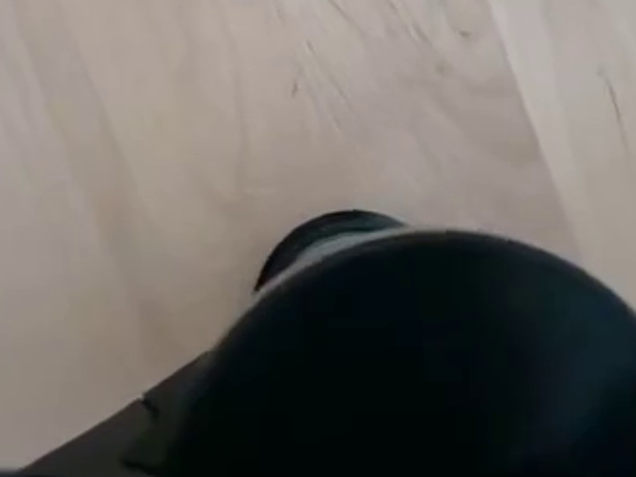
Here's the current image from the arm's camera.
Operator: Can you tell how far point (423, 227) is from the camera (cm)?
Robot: 15.3 centimeters
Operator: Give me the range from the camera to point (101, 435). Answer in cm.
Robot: 6.6 centimeters
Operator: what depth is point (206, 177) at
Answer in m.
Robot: 0.151 meters
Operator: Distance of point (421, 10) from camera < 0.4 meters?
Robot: Yes
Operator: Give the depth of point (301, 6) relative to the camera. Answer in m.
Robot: 0.151 meters
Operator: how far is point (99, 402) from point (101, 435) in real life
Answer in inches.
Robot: 3.6 inches
